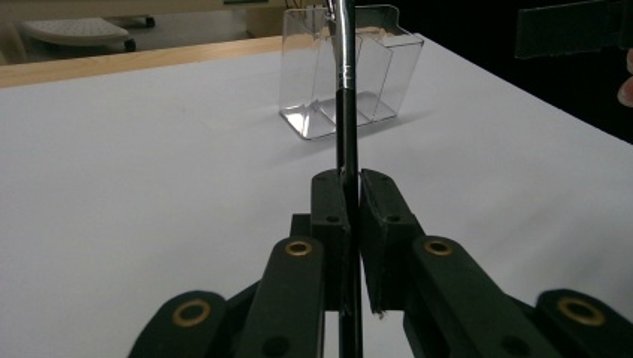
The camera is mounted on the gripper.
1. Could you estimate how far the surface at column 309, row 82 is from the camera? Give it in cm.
28.0 cm
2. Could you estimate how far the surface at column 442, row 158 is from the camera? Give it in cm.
32.6 cm
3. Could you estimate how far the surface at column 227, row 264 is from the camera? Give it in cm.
21.1 cm
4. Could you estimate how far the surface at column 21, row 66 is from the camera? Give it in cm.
37.8 cm
